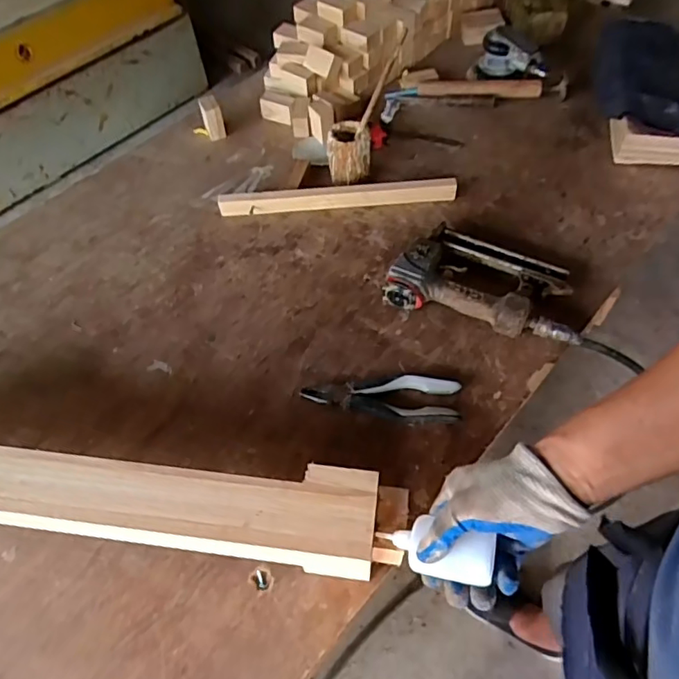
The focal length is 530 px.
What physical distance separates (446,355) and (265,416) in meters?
0.252

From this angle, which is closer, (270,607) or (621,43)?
(270,607)

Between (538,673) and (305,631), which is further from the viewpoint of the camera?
(538,673)

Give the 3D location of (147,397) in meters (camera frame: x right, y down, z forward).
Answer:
(-0.252, 0.076, 0.689)

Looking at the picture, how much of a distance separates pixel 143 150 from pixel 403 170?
1.480 feet

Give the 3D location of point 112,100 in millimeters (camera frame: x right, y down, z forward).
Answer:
(-760, -799, 1759)

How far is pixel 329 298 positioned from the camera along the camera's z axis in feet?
2.529

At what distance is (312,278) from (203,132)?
1.236 feet

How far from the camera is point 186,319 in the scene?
0.754 meters

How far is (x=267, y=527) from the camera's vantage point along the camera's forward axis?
49.2 centimetres

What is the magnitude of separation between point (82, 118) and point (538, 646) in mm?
1970

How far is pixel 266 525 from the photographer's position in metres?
0.493

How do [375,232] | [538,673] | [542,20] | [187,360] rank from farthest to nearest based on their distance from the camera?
[538,673] > [542,20] > [375,232] > [187,360]

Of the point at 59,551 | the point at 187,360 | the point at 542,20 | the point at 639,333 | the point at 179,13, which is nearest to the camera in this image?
the point at 59,551

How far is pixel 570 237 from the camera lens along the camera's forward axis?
787 millimetres

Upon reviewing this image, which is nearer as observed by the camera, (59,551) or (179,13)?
(59,551)

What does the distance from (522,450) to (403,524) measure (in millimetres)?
144

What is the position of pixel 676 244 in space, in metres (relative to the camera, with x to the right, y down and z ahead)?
(0.982, -0.278, 1.530)

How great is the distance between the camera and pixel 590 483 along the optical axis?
1.355ft

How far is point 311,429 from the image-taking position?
65.3 cm

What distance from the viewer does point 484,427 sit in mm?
641

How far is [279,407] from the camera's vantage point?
0.680m

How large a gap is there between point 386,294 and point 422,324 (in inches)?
2.57
